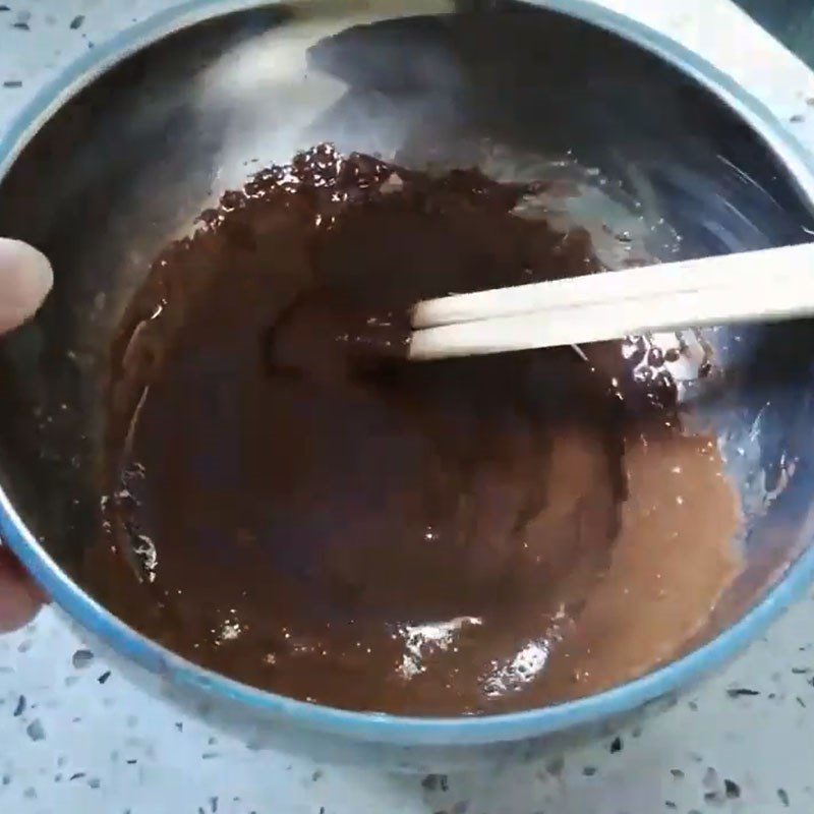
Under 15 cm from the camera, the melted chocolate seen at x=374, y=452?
no
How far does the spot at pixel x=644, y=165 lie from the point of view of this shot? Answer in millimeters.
About 385 mm from the camera.
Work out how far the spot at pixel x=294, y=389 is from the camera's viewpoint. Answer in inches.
About 15.0 in.
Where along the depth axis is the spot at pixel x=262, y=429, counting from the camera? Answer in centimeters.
It's roughly 37.5 cm from the lens.
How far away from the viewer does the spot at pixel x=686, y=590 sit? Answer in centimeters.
The depth is 35.1 cm.
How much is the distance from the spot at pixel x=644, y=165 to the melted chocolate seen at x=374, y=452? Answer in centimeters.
I'd say 8.9 cm.
